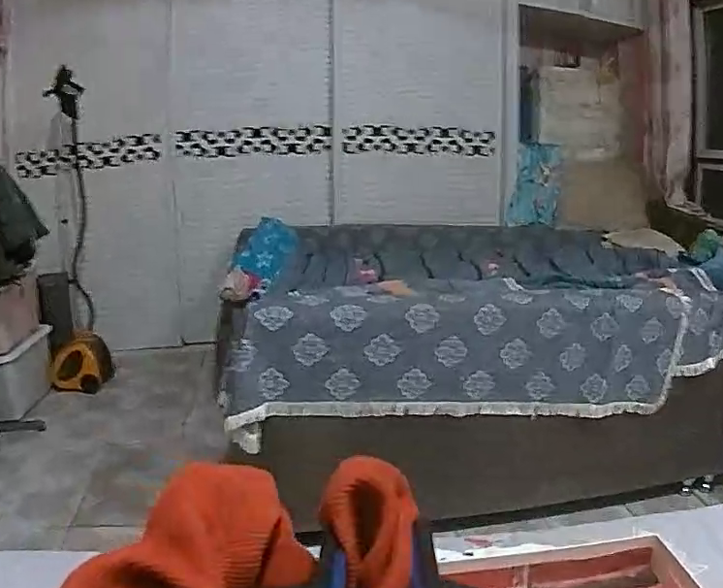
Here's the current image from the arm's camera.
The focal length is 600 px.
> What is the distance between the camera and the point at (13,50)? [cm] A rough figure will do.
Approx. 290 centimeters.
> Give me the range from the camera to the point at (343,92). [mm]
Approx. 3266 millimeters.
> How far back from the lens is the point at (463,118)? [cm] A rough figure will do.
Approx. 338 centimeters.
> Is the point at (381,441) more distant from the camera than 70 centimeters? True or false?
True.
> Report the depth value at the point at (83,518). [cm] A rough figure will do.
Approx. 171 centimeters.
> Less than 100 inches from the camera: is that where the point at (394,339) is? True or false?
True.
